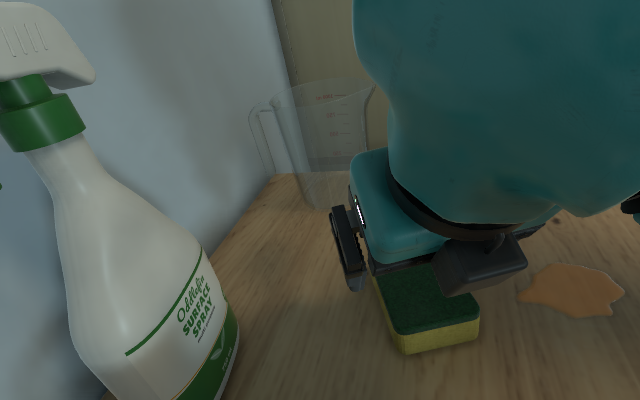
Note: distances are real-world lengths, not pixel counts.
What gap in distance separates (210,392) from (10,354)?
0.131 meters

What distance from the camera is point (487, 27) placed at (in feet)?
0.200

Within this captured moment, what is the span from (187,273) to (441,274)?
0.161 metres

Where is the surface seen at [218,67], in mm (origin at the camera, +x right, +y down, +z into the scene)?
(-132, -172, 437)

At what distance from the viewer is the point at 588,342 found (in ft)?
0.787

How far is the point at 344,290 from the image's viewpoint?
325 mm

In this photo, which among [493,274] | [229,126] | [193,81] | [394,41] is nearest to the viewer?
[394,41]

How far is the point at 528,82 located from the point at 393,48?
32 mm

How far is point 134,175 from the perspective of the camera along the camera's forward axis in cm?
31.3

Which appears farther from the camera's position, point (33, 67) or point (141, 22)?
point (141, 22)

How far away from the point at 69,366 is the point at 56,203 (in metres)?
0.157

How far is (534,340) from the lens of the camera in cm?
24.8

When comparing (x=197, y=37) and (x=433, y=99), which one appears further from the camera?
(x=197, y=37)

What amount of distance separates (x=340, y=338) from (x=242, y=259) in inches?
6.45

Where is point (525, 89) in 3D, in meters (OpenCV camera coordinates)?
(0.038, -0.020, 0.062)

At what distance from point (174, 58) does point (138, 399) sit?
32.0 cm

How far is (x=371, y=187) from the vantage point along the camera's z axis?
0.159 metres

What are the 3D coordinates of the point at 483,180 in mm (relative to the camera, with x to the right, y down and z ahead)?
(46, -6, 96)

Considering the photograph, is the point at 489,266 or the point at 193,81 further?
the point at 193,81

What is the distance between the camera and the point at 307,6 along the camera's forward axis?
1.855ft

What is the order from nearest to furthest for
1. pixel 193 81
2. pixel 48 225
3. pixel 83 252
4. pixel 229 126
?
pixel 83 252 → pixel 48 225 → pixel 193 81 → pixel 229 126

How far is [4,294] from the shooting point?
0.218 m

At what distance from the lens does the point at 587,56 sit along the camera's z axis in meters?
0.053
